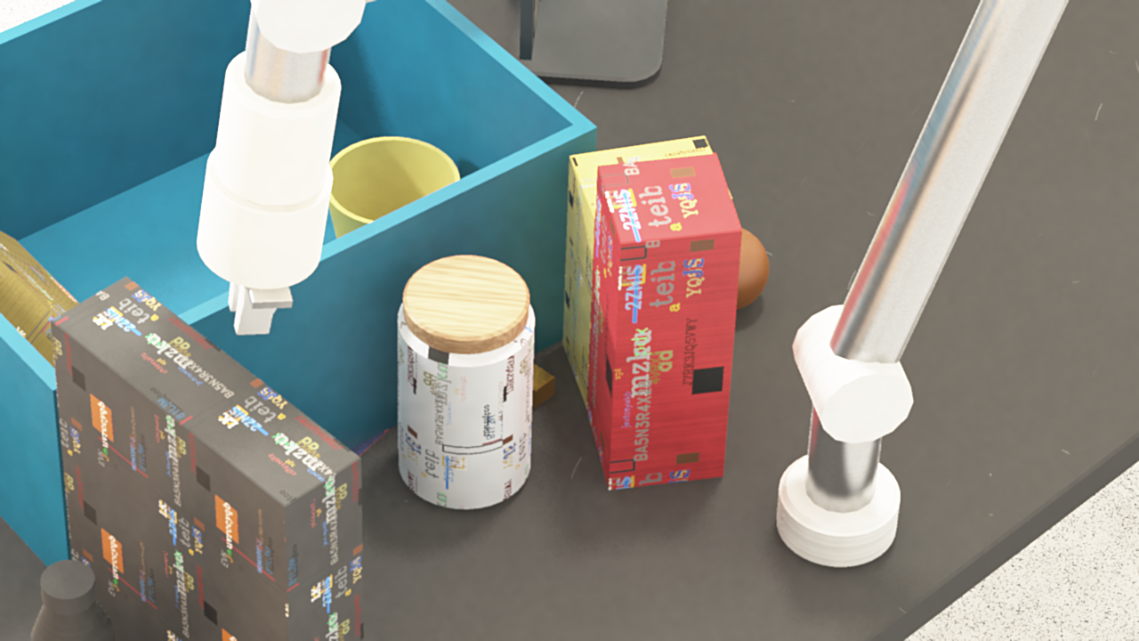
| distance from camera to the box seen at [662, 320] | 2.28 m |
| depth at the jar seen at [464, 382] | 2.27 m |
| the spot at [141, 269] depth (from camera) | 2.50 m |
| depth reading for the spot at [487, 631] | 2.28 m |
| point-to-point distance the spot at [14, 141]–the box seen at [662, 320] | 0.47 m |
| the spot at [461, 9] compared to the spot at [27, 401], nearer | The spot at [27, 401] |
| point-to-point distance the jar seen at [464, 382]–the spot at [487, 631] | 0.15 m |
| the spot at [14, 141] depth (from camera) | 2.47 m |
